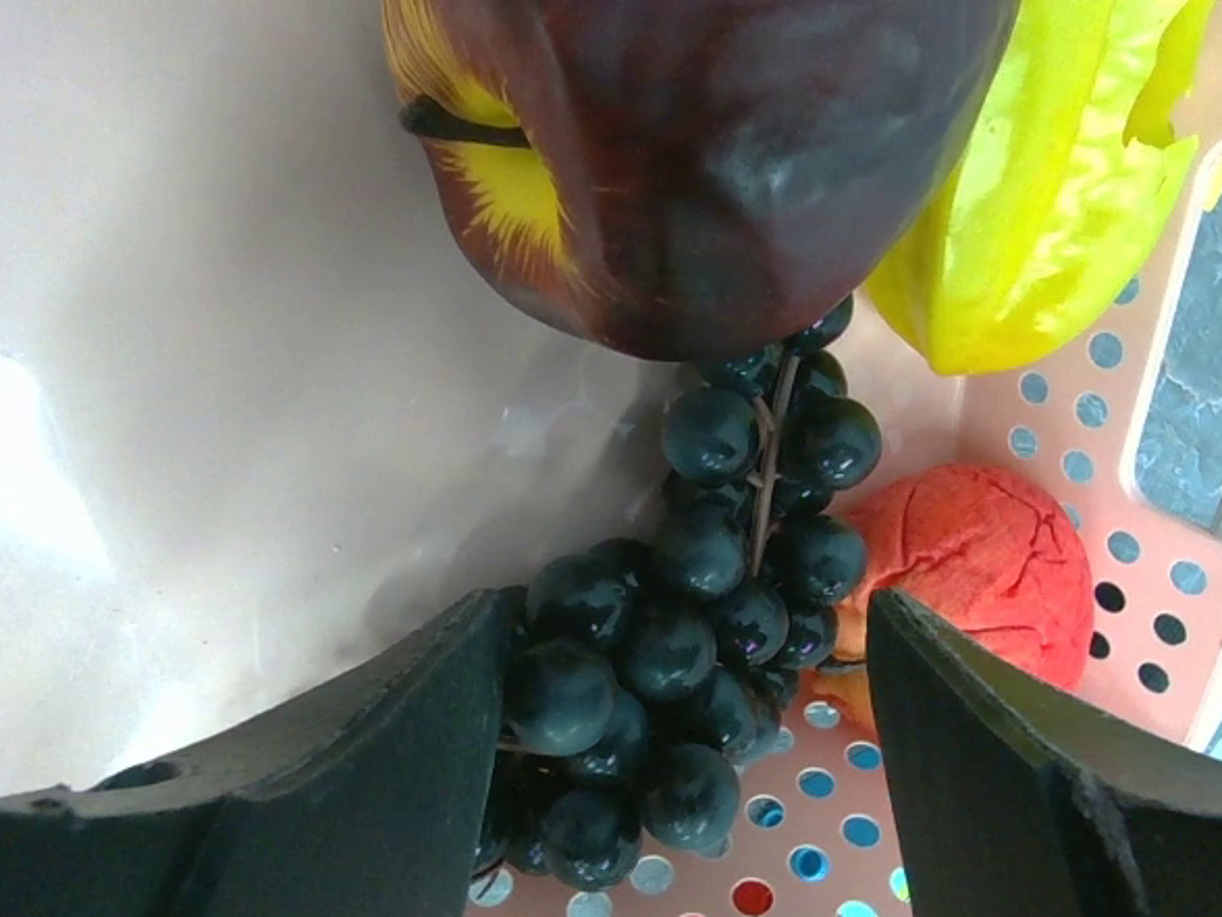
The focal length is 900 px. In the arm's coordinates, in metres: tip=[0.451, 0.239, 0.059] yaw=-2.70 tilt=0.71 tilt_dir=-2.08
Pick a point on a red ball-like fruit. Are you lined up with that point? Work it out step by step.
Red ball-like fruit: at (973, 562)
Going straight down, the gripper lands at: (597, 529)
Gap right in the picture ≈ 0.072 m
Gap up in the picture ≈ -0.018 m
Picture right, in the arm's axes = (cos(yaw), sin(yaw)) = (cos(-2.70), sin(-2.70)) = (-0.904, -0.427)
Picture up, in the arm's axes = (-sin(yaw), cos(yaw)) = (0.427, -0.904)
Move = gap right × picture right + gap up × picture up = 0.072 × (-0.904, -0.427) + (-0.018) × (0.427, -0.904) = (-0.073, -0.014) m
Goal = tip + move = (0.451, 0.239) + (-0.073, -0.014) = (0.378, 0.225) m
Length of the move = √((-0.073)² + (-0.014)²) = 0.074 m
Lined up (within 0.02 m)? 0.074 ≥ 0.02, so no
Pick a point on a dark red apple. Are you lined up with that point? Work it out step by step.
Dark red apple: at (713, 146)
Going straight down, the gripper lands at: (597, 529)
Gap right in the picture ≈ -0.016 m (measured in the arm's xy plane; from this camera angle, the point appears right of the landing spot)
Gap up in the picture ≈ 0.075 m
Picture right, in the arm's axes = (cos(yaw), sin(yaw)) = (cos(-2.70), sin(-2.70)) = (-0.904, -0.427)
Picture up, in the arm's axes = (-sin(yaw), cos(yaw)) = (0.427, -0.904)
Move = gap right × picture right + gap up × picture up = -0.016 × (-0.904, -0.427) + 0.075 × (0.427, -0.904) = (0.046, -0.061) m
Goal = tip + move = (0.451, 0.239) + (0.046, -0.061) = (0.497, 0.178) m
Length of the move = √(0.046² + (-0.061)²) = 0.076 m
Lined up (within 0.02 m)? 0.076 ≥ 0.02, so no
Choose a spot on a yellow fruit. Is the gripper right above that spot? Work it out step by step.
Yellow fruit: at (1046, 188)
Going straight down, the gripper lands at: (597, 529)
Gap right in the picture ≈ 0.063 m
Gap up in the picture ≈ 0.062 m
Picture right, in the arm's axes = (cos(yaw), sin(yaw)) = (cos(-2.70), sin(-2.70)) = (-0.904, -0.427)
Picture up, in the arm's axes = (-sin(yaw), cos(yaw)) = (0.427, -0.904)
Move = gap right × picture right + gap up × picture up = 0.063 × (-0.904, -0.427) + 0.062 × (0.427, -0.904) = (-0.030, -0.083) m
Goal = tip + move = (0.451, 0.239) + (-0.030, -0.083) = (0.421, 0.156) m
Length of the move = √((-0.030)² + (-0.083)²) = 0.088 m
Lined up (within 0.02 m)? 0.088 ≥ 0.02, so no
